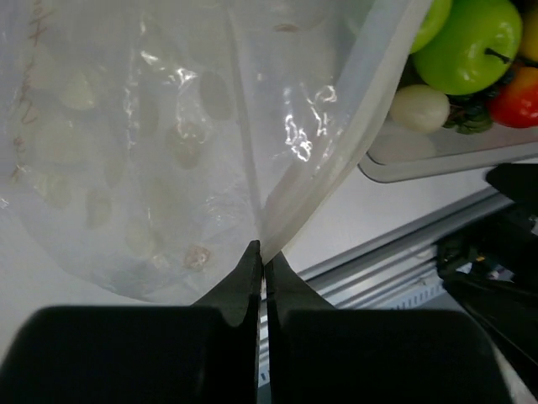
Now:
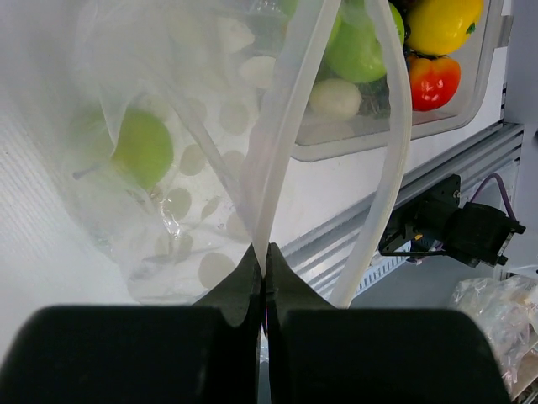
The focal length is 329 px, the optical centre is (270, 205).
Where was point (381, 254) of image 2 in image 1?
[437, 273]
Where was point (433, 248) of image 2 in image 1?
[495, 272]
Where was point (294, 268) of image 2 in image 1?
[342, 279]
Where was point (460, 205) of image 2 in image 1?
[534, 231]
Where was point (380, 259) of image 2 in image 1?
[435, 278]
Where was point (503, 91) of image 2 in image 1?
out of view
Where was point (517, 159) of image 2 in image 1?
out of view
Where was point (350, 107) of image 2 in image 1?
[435, 120]
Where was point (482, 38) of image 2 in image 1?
out of view
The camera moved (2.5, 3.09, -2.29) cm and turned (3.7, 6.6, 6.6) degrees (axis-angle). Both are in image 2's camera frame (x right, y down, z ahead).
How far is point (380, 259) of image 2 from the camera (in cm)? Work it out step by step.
In image 1: (435, 278)
Lens distortion: small
Without the rotation = (435, 278) rotated by (-3.7, -6.6, -6.6) degrees = (400, 280)
Parallax in y = 280 - 259 = 21 px
Pixels from centre = 280 - 205 = 75 px
Depth = (focal length * move down - pixels from centre * move ahead) / parallax = (329 * 3.09 - 75 * (-2.29)) / 21 = (1016.61 - (-171.75)) / 21 = 1188.36 / 21 = 56.6 cm
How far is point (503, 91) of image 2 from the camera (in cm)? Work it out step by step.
In image 1: out of view, so can't triangulate
Depth by eye: about 59.6 cm
